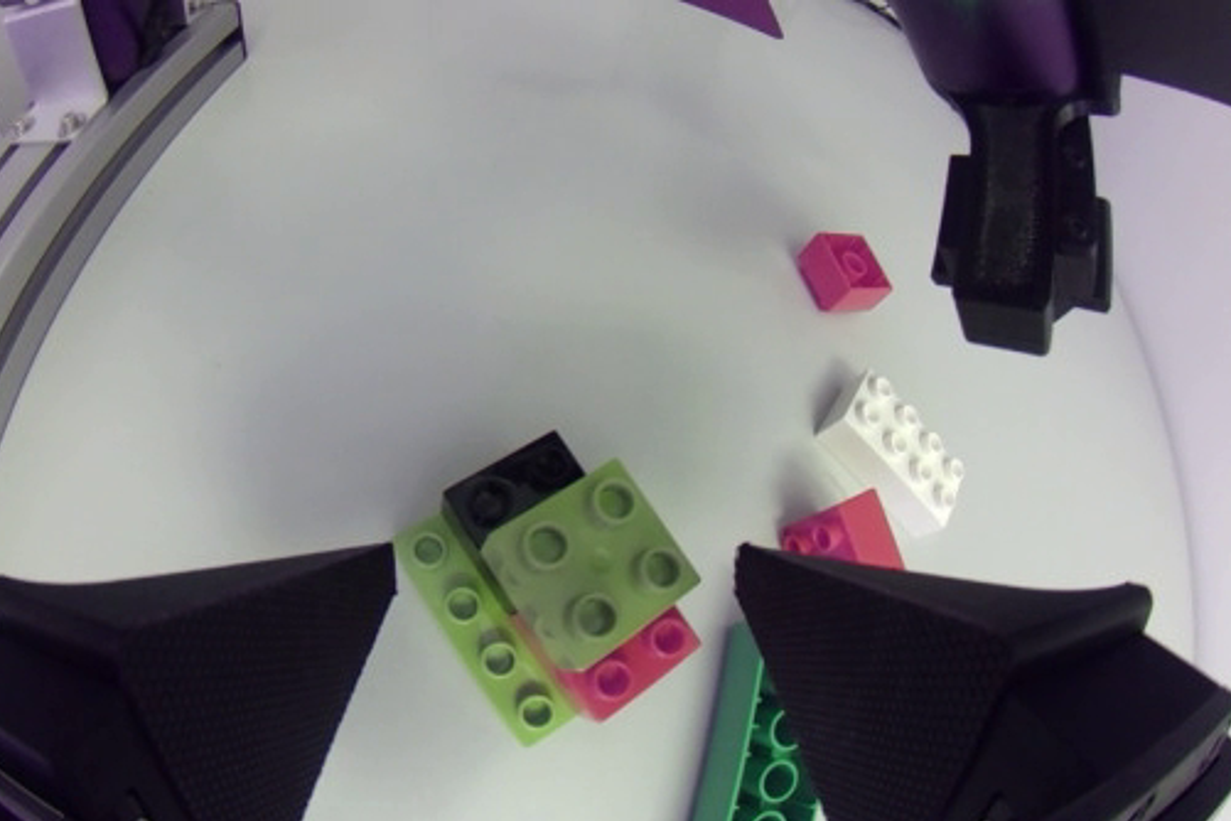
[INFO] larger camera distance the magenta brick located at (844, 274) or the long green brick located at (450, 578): The magenta brick
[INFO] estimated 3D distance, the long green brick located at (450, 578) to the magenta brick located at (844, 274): 19.4 centimeters
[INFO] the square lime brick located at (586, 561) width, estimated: 3.5 centimeters
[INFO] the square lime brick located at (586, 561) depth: 11.0 centimeters
